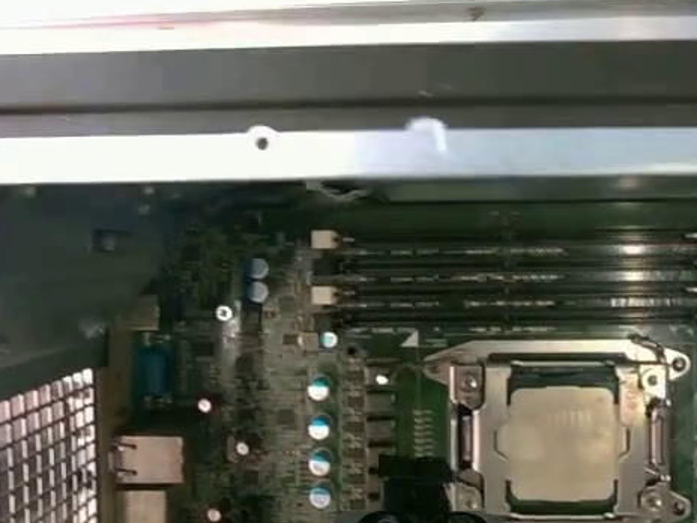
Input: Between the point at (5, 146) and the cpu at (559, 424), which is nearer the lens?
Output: The point at (5, 146).
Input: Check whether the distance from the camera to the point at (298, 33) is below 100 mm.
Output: No.
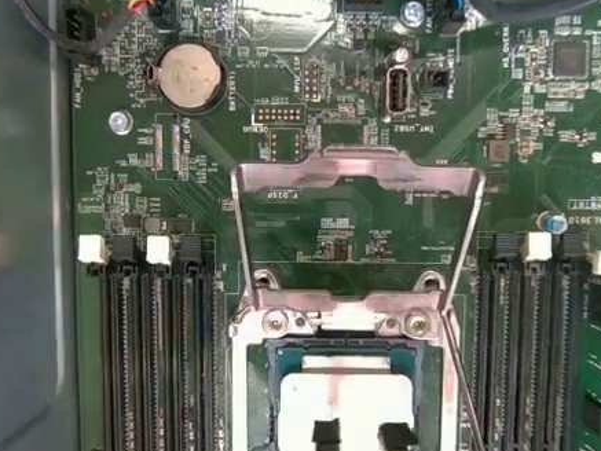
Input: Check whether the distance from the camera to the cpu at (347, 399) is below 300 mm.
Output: Yes.
